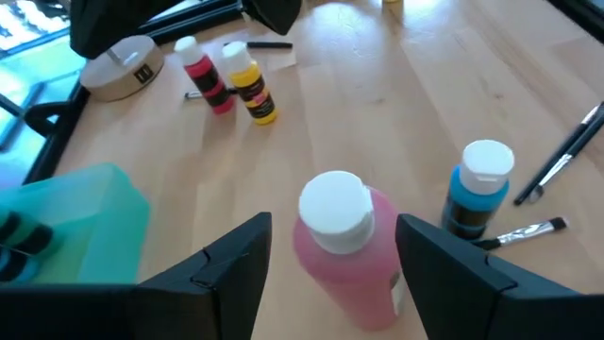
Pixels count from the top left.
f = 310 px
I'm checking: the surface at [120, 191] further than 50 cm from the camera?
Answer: nope
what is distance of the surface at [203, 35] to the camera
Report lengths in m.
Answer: Its depth is about 0.566 m.
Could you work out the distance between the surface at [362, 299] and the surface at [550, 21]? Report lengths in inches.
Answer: Estimated: 16.5 in.
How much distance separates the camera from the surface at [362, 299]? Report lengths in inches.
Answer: Maybe 5.9 in.
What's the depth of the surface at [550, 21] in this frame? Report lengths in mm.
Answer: 363 mm or so.
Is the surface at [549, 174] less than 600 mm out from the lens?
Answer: yep
